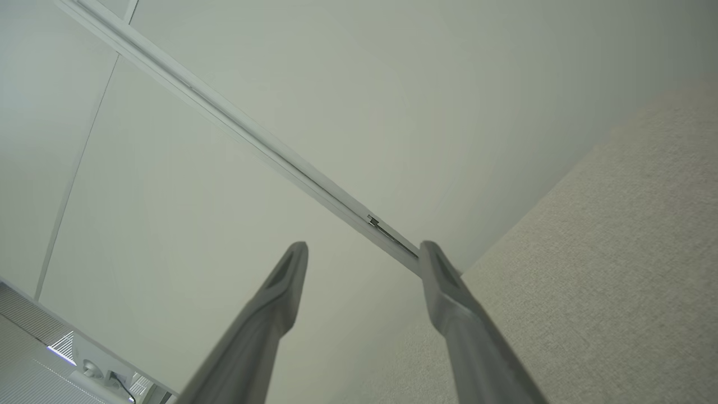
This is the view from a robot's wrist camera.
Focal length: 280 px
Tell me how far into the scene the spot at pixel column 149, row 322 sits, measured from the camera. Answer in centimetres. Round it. 92
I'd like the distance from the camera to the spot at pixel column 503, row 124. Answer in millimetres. 627
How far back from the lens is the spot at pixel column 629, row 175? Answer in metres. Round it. 0.28
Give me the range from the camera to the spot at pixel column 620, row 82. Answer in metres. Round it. 0.57
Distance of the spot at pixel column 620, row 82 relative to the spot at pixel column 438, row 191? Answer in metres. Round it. 0.44
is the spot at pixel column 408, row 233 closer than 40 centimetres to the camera No
